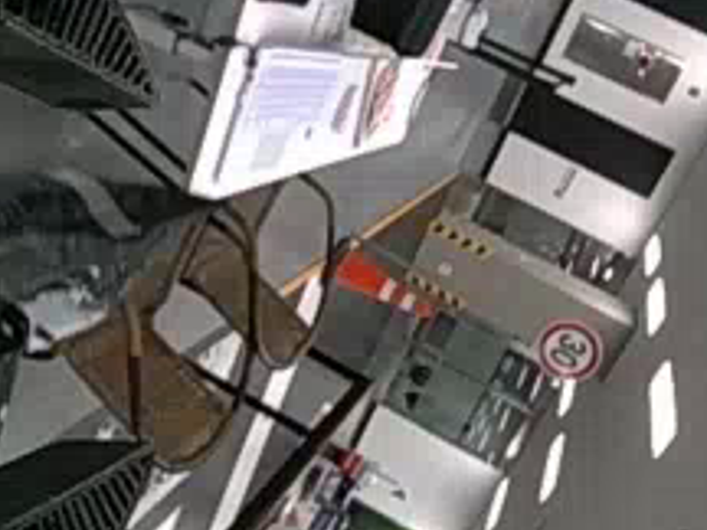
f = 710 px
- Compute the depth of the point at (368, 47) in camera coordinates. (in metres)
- 1.509 m
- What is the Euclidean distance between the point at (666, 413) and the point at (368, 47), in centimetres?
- 446.6 cm
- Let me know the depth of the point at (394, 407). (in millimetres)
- 10956 mm
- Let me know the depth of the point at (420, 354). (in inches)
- 416.7 in
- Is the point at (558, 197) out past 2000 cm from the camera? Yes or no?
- No
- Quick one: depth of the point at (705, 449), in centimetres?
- 402.9 cm
